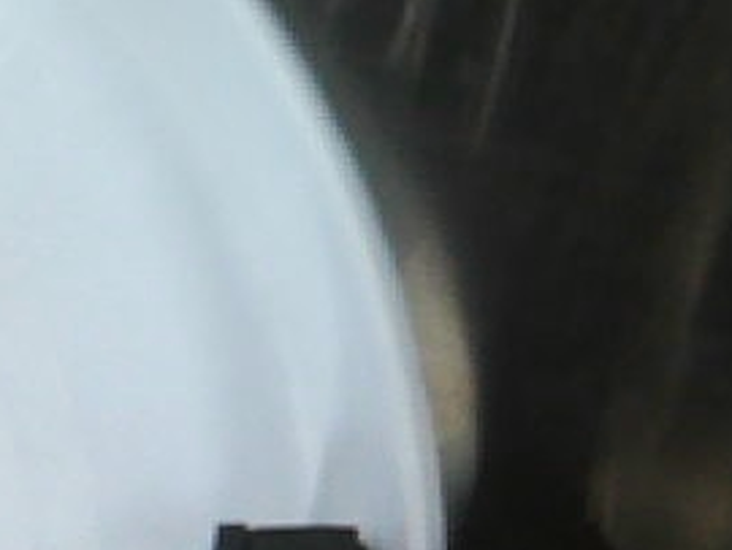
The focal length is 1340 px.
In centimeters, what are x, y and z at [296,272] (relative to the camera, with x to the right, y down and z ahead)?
(-0.7, 0.0, 12.8)

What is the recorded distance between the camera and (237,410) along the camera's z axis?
13.3cm

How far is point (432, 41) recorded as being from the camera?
0.131 meters

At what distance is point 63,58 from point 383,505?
54mm

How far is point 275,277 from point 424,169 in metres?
0.018

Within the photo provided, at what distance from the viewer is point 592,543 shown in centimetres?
10.5

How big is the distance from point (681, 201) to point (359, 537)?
0.046m

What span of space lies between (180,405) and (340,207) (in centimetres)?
2.7

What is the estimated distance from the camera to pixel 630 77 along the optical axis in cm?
12.8

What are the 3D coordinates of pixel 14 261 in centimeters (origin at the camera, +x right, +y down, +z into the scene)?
(-3.5, -0.1, 13.4)

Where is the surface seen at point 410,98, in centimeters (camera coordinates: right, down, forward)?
(0.4, -1.7, 13.1)

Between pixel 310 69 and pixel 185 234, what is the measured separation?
0.020 meters

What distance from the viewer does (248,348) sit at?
5.20 inches

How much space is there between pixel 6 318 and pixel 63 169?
1.6 cm

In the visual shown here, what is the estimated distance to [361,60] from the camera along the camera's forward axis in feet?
0.430

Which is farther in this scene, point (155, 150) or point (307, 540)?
point (155, 150)

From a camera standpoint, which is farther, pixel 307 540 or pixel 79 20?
pixel 79 20

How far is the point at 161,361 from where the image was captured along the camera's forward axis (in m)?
0.134

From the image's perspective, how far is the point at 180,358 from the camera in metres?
0.133

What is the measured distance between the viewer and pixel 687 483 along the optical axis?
12.8 cm
